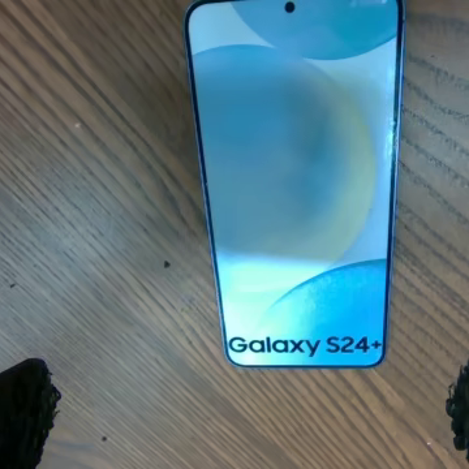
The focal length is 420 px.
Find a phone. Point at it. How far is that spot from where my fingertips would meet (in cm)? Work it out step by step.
Where the fingertips would meet: pixel (257, 385), depth ≈ 9.5 cm
Phone: pixel (296, 60), depth ≈ 14.6 cm
Ahead = object depth - fingertip depth = 14.6 - 9.5 = 5.1 cm
Right of the fingertips ≈ 1.3 cm
Down from the fingertips ≈ -9.4 cm
Total distance = √(ahead² + right² + down²) = √(5.1² + 1.3² + (-9.4)²) = 10.8 cm
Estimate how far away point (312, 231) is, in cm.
17.1
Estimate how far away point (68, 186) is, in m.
0.18
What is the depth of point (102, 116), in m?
0.17
